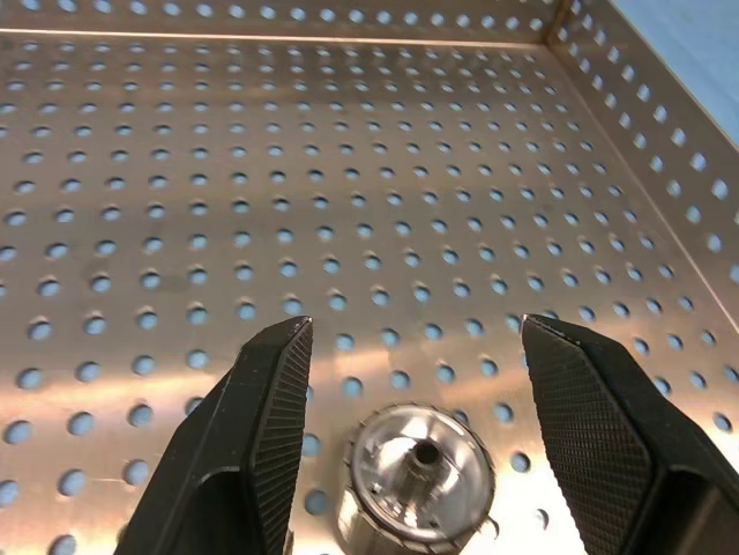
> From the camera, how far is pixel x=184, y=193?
That's 21.8 cm.
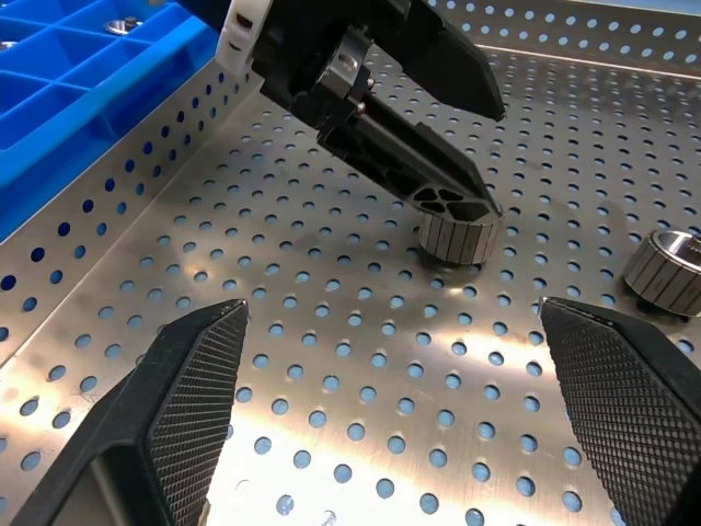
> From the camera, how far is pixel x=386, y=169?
That's 17.9 cm.
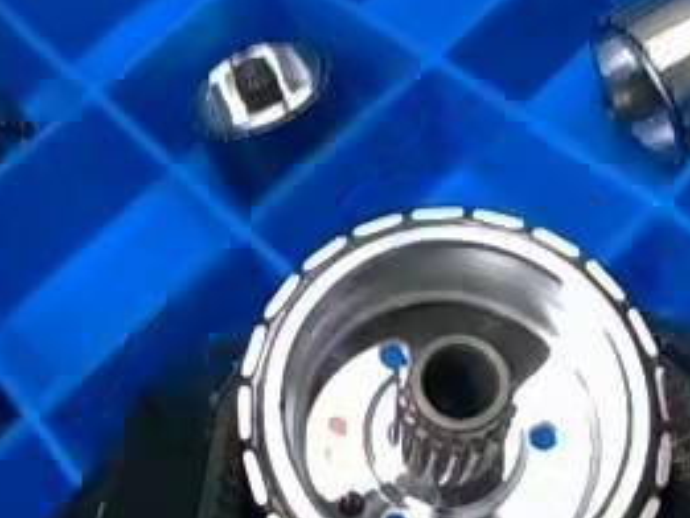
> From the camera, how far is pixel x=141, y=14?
That's 28.1 cm.
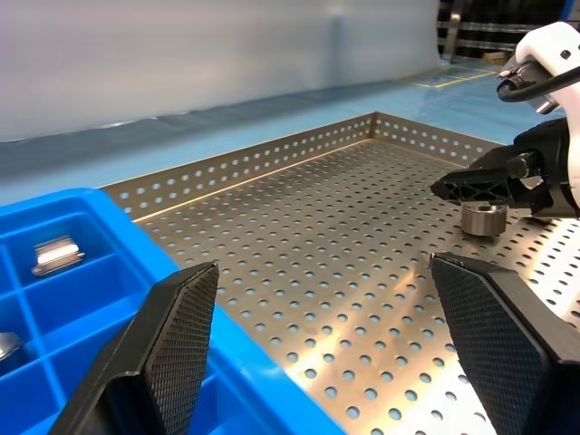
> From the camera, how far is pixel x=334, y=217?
That's 35.1 cm.
